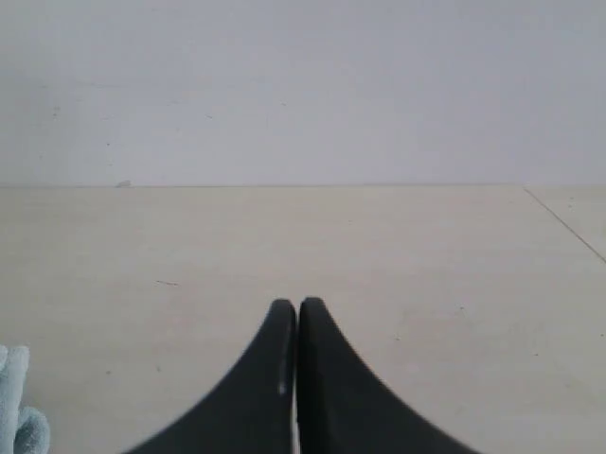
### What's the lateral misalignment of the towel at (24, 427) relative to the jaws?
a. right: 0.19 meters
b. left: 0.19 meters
b

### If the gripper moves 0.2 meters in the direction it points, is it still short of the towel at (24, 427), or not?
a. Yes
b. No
b

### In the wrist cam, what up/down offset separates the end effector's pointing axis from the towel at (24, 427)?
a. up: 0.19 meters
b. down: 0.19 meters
b

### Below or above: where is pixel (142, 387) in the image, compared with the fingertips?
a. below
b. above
a

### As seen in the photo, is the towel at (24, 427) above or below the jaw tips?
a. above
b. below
b

